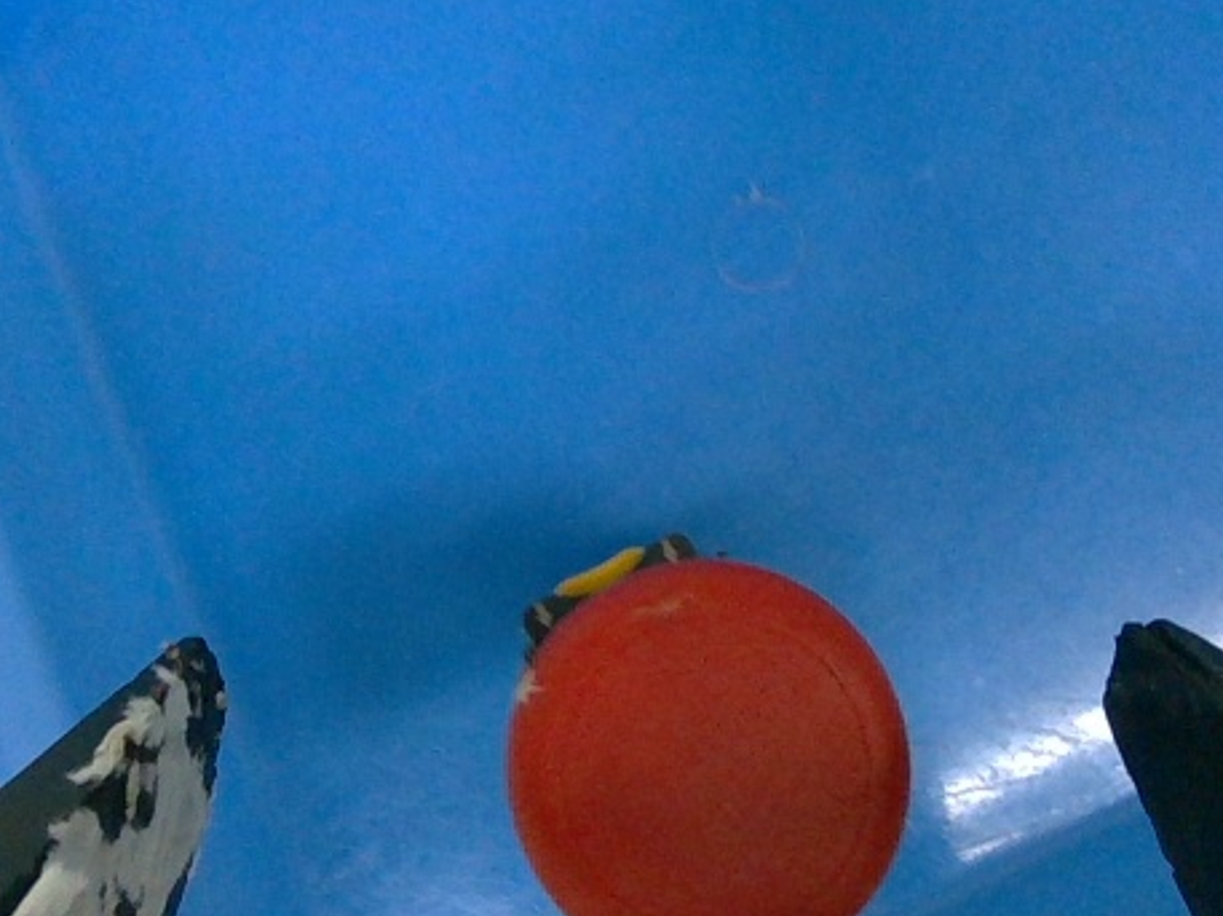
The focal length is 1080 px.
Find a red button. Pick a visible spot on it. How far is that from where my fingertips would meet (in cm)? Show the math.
Where the fingertips would meet: at (672, 668), depth ≈ 10.0 cm
Red button: at (710, 770), depth ≈ 10.0 cm
Ahead = object depth - fingertip depth = 10.0 - 10.0 = 0.0 cm
Right of the fingertips ≈ 0.4 cm
Down from the fingertips ≈ 1.0 cm
Total distance = √(ahead² + right² + down²) = √(0.0² + 0.4² + 1.0²) = 1.1 cm
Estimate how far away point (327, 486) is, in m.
0.182
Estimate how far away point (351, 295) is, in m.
0.187
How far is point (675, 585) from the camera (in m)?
0.104
